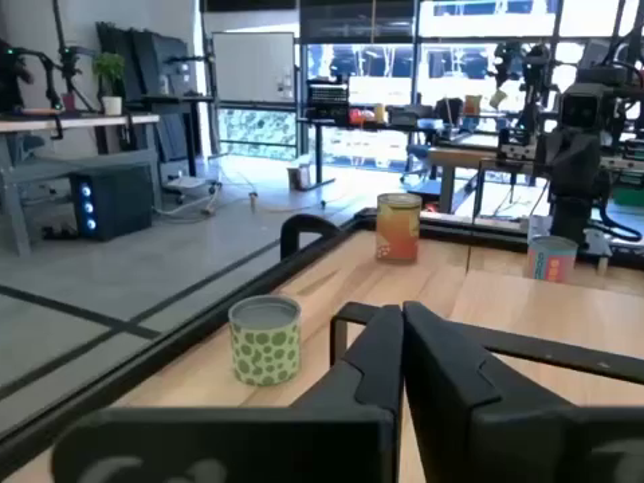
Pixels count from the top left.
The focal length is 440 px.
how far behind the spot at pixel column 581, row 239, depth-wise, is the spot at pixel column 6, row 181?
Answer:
The gap is 6.8 feet.
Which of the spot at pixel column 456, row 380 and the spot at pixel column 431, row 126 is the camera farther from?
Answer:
The spot at pixel column 431, row 126 is the farther one.
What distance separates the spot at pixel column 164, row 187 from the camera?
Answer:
It's 12.5 feet away.
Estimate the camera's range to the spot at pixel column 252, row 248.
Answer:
Roughly 9.8 feet from the viewpoint.
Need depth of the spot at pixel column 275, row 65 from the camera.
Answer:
Somewhere near 15.7 feet.
